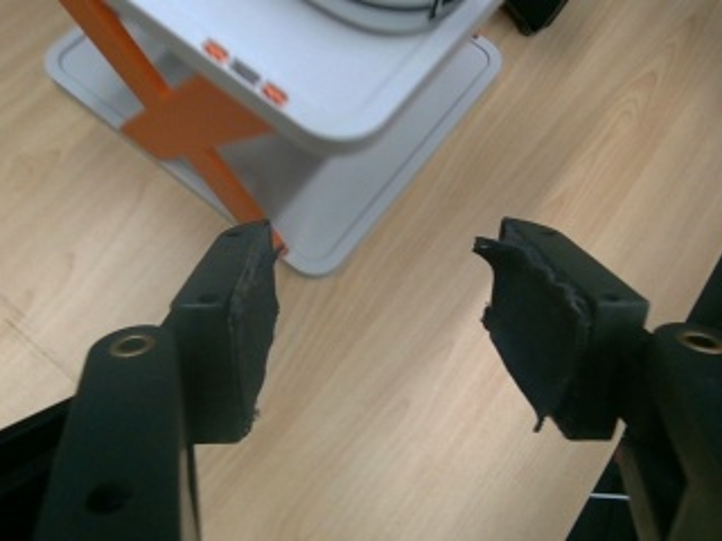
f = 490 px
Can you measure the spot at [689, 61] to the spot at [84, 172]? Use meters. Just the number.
0.495
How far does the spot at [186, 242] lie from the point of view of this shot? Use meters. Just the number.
0.326
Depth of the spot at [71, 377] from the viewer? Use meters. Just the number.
0.294
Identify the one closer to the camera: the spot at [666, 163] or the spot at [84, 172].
spot at [84, 172]
